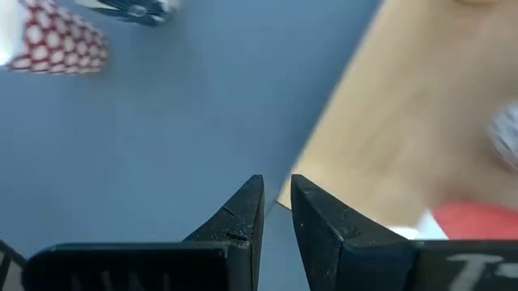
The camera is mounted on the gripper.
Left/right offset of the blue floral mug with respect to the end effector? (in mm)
141 mm left
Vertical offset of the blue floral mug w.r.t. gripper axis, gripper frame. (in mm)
94 mm up
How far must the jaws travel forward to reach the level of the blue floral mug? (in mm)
about 249 mm
